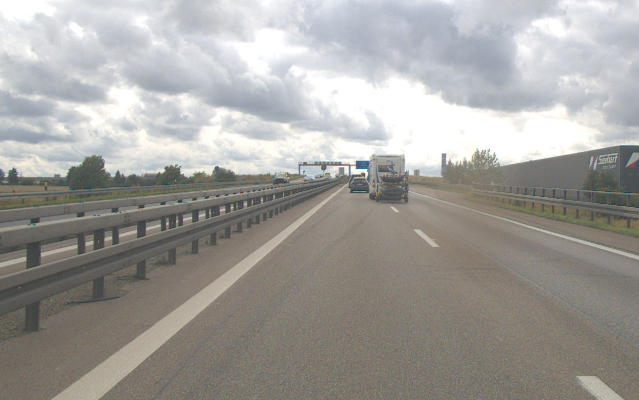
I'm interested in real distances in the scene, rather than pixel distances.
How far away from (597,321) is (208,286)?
531 centimetres

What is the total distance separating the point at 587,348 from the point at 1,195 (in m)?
40.9

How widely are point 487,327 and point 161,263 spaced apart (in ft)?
24.7

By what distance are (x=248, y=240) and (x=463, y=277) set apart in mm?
8151

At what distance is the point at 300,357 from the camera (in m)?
6.86

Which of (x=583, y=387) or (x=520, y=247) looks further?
(x=520, y=247)

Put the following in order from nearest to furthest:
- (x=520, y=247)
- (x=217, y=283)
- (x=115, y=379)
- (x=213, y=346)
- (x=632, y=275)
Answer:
(x=115, y=379) → (x=213, y=346) → (x=217, y=283) → (x=632, y=275) → (x=520, y=247)

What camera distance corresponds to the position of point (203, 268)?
13.5 meters

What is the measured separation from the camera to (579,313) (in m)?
9.01

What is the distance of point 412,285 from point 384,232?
1077cm

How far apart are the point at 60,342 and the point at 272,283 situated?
4.26 meters

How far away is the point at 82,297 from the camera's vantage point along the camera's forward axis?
10318 millimetres

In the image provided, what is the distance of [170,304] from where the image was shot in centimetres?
975

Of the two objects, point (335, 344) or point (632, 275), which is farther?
point (632, 275)

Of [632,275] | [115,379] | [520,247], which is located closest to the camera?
[115,379]

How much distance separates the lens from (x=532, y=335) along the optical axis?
7.72 meters

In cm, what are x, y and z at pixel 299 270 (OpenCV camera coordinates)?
(-31, 110, 1325)

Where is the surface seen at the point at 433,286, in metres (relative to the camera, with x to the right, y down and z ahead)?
(1.63, 1.17, 11.30)

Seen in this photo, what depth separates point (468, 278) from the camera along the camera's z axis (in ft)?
40.0

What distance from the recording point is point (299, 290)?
10.9m

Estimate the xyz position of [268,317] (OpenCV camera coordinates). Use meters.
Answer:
(-0.55, 1.22, 8.77)

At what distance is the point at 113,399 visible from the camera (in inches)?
224

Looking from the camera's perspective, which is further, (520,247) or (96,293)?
(520,247)
